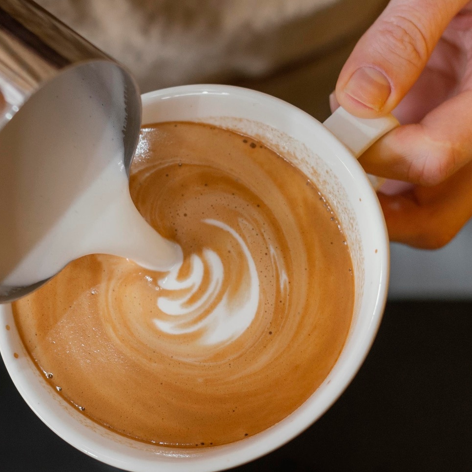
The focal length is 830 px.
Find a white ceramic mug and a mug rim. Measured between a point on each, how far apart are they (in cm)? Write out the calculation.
White ceramic mug: at (360, 243), depth ≈ 23.6 cm
Mug rim: at (290, 420), depth ≈ 21.8 cm
Difference across the image ≈ 5.2 cm
Depth difference = 23.6 - 21.8 = 1.8 cm
Straight-line distance = √(difference across the image² + depth difference²) = √(5.2² + 1.8²) = 5.5 cm
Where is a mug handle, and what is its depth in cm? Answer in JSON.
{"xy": [359, 133], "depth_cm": 23.6}
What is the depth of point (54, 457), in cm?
27.6
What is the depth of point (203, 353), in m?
0.251
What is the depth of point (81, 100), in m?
0.211
